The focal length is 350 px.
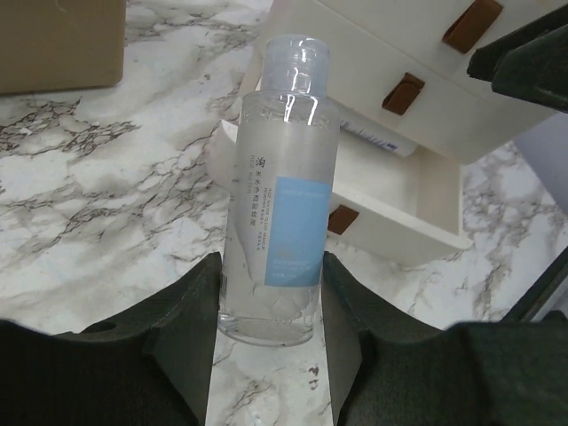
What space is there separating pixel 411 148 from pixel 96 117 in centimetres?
34.4

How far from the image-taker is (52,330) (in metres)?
0.254

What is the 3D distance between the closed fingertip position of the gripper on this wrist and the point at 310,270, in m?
0.024

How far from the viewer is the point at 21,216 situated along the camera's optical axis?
272mm

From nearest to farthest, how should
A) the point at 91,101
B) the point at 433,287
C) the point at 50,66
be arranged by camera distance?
the point at 50,66 < the point at 91,101 < the point at 433,287

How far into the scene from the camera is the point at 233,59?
0.416m

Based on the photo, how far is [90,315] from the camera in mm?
267

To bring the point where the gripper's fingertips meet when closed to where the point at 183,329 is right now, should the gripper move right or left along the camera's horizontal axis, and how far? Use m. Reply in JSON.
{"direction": "left", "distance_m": 0.020}

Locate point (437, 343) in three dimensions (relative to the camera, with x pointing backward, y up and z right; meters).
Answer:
(-0.041, -0.015, 0.018)

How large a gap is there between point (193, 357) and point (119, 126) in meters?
0.296

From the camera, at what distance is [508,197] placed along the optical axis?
1.730 ft

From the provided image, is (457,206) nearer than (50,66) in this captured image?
No

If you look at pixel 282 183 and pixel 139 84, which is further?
pixel 139 84

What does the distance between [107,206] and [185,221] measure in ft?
0.220

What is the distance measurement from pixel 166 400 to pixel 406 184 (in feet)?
1.350

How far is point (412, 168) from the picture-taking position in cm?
45.3

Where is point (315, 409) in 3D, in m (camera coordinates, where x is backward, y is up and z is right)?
(-0.305, -0.170, 0.025)

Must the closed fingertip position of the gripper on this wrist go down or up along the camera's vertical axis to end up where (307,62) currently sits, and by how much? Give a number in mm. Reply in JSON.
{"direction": "up", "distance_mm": 77}

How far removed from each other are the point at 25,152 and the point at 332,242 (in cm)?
29.5

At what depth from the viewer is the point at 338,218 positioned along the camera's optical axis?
1.081 feet

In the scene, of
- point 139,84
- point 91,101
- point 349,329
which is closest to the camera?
point 349,329

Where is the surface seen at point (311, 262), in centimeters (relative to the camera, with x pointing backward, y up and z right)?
(-13.1, -1.7, 0.9)

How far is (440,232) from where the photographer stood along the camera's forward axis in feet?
1.102

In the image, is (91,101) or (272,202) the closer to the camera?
(272,202)

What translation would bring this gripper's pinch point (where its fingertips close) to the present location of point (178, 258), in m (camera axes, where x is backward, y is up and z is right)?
(-0.158, -0.018, -0.089)

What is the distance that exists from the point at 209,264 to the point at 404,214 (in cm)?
24.3

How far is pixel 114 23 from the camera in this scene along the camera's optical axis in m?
0.270
